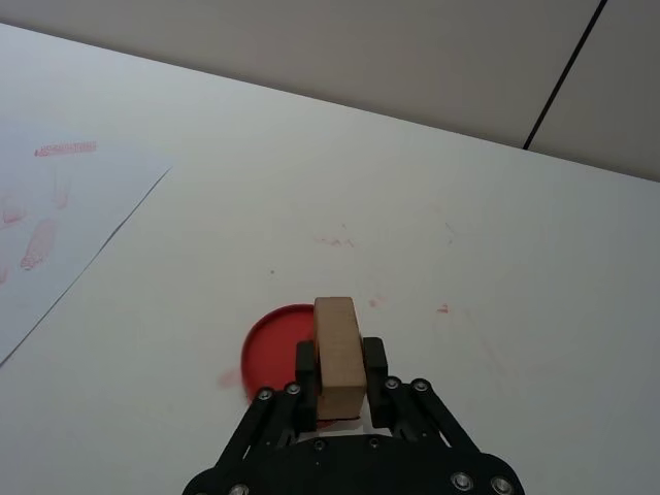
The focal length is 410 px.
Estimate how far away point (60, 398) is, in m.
0.192
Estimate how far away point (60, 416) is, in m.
0.187
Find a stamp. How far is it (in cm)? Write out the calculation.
Pixel: (339, 356)
Edges: (337, 297), (342, 418)
Apparent span = √((342 − 337)² + (418 − 297)²) = 121 px
True span ≈ 5.0 cm
Distance from the camera = focal length × true span / apparent span = 410 × 5.0 / 121 = 16.9 cm
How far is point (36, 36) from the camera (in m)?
0.417
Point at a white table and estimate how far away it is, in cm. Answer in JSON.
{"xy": [464, 237], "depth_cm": 29.0}
